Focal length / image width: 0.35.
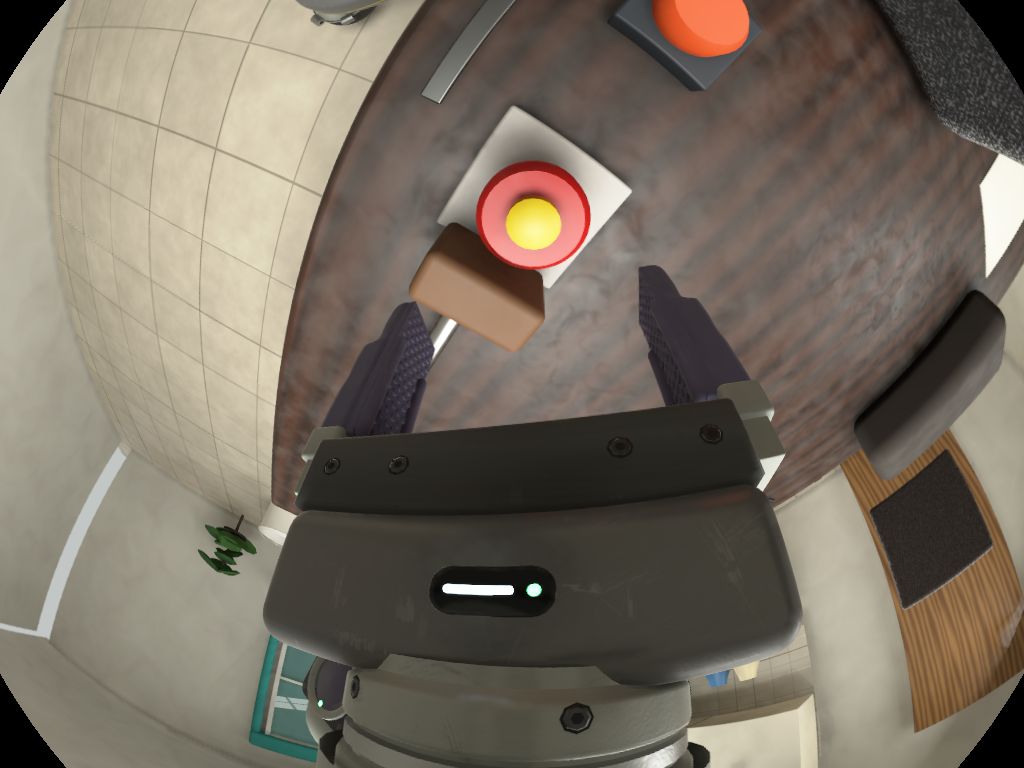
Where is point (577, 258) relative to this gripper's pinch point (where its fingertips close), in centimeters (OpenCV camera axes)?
(5.3, -8.4, 16.0)

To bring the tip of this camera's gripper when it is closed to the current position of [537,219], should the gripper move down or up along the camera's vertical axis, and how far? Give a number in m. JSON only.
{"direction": "up", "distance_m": 0.072}

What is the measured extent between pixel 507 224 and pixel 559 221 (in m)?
0.034

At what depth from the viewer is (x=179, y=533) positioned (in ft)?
7.758

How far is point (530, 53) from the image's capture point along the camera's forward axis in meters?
0.188

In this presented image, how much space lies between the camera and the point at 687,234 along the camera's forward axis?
28.3 centimetres

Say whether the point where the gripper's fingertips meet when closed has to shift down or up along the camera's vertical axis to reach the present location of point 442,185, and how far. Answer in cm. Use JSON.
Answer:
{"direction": "up", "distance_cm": 13.9}

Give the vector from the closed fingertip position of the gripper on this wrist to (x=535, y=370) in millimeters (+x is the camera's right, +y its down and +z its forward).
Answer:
(19, 17, 254)

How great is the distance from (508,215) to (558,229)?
0.034 metres

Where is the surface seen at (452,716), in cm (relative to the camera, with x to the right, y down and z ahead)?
(-0.7, 3.8, 2.7)

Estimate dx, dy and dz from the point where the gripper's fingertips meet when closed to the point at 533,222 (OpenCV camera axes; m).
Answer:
(0.006, -0.070, 0.060)

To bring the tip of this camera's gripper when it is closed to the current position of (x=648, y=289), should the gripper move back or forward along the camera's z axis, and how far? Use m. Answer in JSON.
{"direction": "back", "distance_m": 0.030}

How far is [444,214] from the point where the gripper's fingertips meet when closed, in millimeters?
178

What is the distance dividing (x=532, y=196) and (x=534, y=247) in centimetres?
3.5

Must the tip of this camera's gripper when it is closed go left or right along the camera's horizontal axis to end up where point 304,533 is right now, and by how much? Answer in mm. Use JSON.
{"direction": "left", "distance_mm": 49}

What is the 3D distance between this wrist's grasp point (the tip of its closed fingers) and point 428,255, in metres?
0.115

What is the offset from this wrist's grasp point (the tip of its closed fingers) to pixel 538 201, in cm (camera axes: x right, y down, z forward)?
(0.9, -8.3, 5.3)

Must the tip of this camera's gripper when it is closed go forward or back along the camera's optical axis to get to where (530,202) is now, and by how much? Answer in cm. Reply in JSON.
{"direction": "forward", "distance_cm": 5.3}

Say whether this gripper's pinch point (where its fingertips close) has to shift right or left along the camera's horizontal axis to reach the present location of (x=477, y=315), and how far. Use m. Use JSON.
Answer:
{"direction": "left", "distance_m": 0.033}

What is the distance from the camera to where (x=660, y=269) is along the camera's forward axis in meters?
0.127
